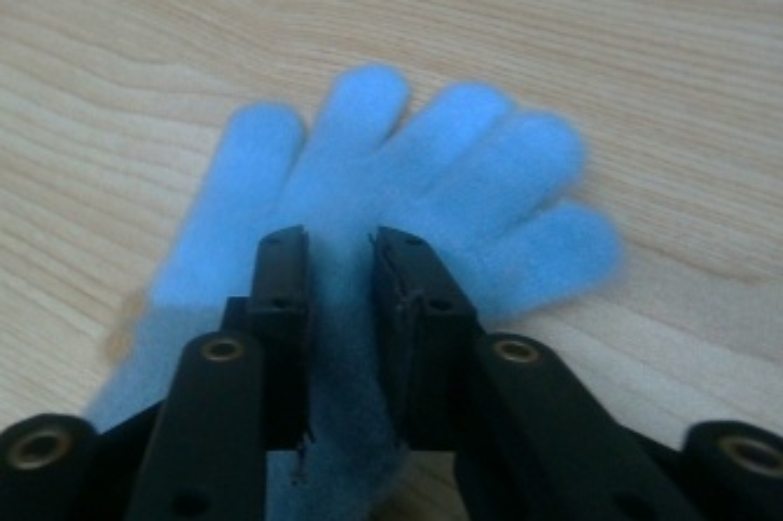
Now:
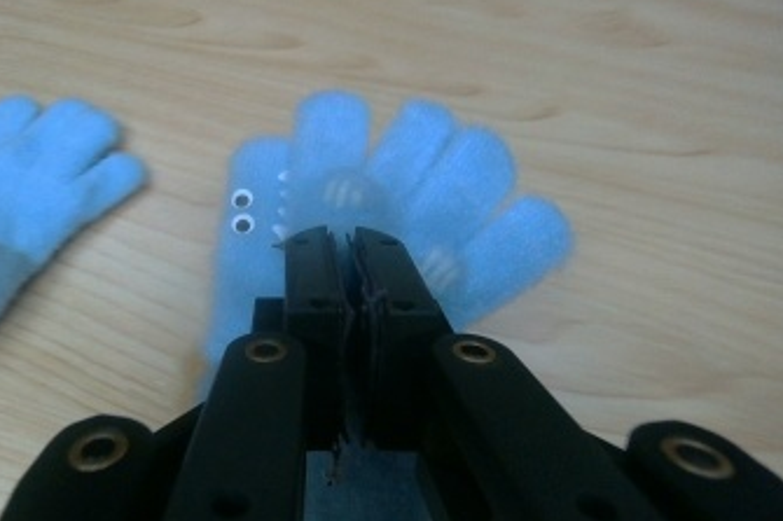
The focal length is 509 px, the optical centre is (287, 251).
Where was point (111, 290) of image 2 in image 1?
hidden
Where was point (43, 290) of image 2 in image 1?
hidden
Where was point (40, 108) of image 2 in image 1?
[409, 85]
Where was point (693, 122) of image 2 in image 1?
out of view
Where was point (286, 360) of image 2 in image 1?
on the gripper
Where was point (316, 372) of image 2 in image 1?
on the gripper
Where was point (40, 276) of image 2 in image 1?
hidden
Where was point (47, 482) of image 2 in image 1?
on the gripper
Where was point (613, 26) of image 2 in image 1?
out of view
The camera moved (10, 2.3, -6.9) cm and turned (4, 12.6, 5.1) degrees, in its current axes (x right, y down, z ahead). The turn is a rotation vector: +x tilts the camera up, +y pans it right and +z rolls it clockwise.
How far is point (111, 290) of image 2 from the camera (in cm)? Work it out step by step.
Same point in image 1: hidden, so can't triangulate
Depth by eye: about 17.6 cm
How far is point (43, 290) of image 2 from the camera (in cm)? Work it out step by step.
Same point in image 1: hidden, so can't triangulate
Depth by eye: about 17.6 cm
